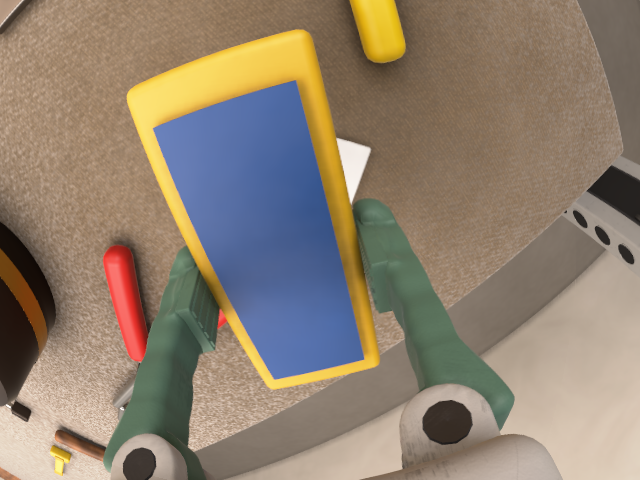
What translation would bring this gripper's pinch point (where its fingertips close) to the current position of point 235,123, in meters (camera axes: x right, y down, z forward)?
(-0.009, -0.039, -0.048)

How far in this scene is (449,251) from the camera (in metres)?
0.293

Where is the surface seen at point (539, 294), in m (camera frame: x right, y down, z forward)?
(1.166, 0.289, 1.447)

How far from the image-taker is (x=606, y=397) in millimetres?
955

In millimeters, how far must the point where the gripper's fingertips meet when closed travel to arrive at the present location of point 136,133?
165

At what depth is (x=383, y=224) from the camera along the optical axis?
11.6 cm

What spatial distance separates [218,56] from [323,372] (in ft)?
0.458

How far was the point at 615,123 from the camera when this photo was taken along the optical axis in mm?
238

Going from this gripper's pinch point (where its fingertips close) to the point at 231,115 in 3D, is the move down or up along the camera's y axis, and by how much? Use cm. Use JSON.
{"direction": "up", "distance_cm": 4.1}

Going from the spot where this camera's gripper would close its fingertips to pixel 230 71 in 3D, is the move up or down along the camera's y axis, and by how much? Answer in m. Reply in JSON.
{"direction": "up", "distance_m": 0.053}

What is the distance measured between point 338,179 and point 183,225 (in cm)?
5.4

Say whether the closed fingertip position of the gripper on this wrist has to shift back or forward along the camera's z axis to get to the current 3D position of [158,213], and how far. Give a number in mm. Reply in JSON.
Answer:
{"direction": "forward", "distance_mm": 107}

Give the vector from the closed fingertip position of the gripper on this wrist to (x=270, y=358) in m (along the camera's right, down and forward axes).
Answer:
(-0.007, 0.047, 0.002)

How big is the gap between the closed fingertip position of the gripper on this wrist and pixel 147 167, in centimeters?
15.8

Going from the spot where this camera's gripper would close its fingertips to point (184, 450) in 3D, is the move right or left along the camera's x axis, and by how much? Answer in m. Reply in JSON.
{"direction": "left", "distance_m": 0.017}

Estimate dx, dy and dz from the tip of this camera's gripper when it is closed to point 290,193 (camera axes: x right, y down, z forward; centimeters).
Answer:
(0.6, -2.0, -3.5)

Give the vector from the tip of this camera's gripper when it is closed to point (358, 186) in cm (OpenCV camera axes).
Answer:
(4.5, -4.7, 11.6)

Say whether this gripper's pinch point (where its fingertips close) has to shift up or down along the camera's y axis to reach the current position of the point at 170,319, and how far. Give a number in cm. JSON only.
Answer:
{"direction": "down", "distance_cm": 2.0}

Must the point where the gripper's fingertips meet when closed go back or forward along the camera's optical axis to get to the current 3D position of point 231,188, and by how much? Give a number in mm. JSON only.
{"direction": "back", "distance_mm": 39}

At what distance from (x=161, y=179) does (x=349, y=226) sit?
0.065 m
